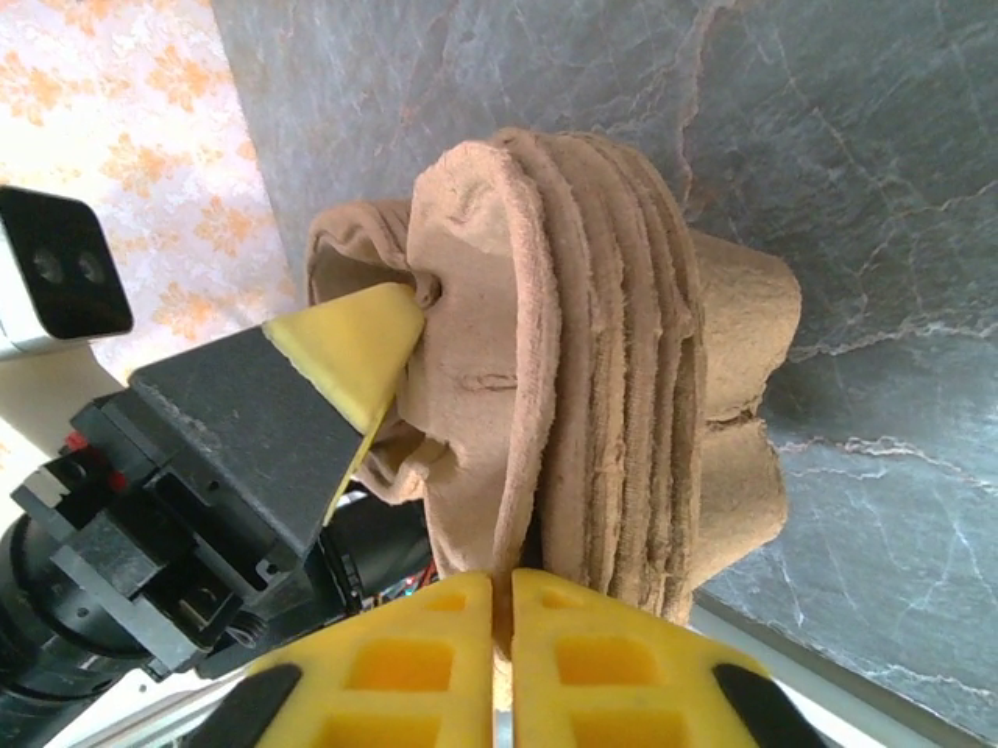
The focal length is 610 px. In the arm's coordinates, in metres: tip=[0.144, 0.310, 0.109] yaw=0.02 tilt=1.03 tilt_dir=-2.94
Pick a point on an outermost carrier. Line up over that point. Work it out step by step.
Outermost carrier: pixel (537, 360)
Going straight down, the gripper lands at: (867, 405)
Offset right in the picture ≈ -0.011 m
Offset up in the picture ≈ 0.034 m
Picture right, in the arm's axes = (cos(yaw), sin(yaw)) = (cos(0.02), sin(0.02)) = (1.000, 0.020)
Picture up, in the arm's axes = (-sin(yaw), cos(yaw)) = (-0.020, 1.000)
Move = offset right * picture right + offset up * picture up = -0.011 * (1.000, 0.020) + 0.034 * (-0.020, 1.000) = (-0.012, 0.034) m
New position = tip + move = (0.144, 0.310) + (-0.012, 0.034) = (0.132, 0.344) m
Distance to move = sqrt((-0.012)^2 + 0.034^2) = 0.036 m
Already lined up (within 0.02 m)? 0.036 >= 0.02, so no
